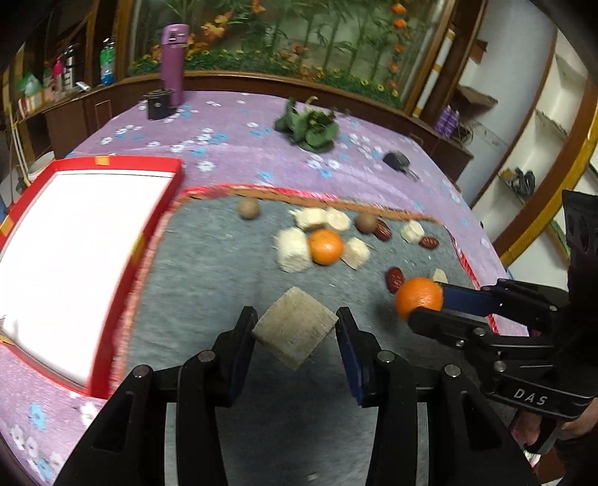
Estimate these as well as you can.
**Question:** When you look at this picture and think about how far things are from the camera, which would you say is nearer, the spot at pixel (150, 249) or the spot at pixel (424, 319)?
**Answer:** spot at pixel (424, 319)

**Question:** Camera distance of the spot at pixel (461, 289)? [mm] Number only.
**Answer:** 133

**Question:** Depth to the spot at pixel (132, 209), please. [mm] Number only.
**Answer:** 202

